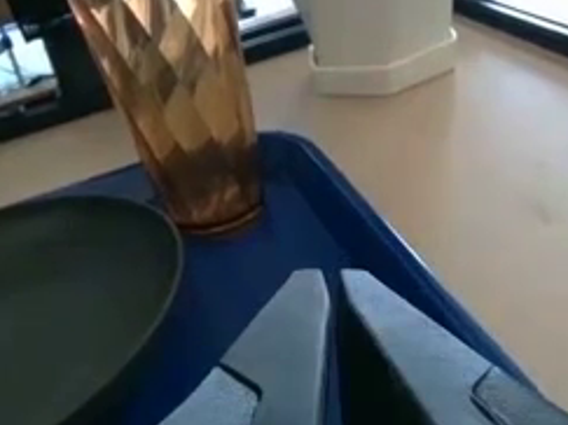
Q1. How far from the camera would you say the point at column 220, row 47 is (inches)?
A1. 17.0

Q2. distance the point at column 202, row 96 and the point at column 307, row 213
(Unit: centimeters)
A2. 9.8

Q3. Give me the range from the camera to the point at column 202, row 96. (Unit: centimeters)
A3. 43.4

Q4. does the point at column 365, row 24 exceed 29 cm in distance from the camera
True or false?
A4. True.

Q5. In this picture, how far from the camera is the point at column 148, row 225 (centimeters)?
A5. 42.6

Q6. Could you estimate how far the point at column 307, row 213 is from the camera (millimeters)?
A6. 471

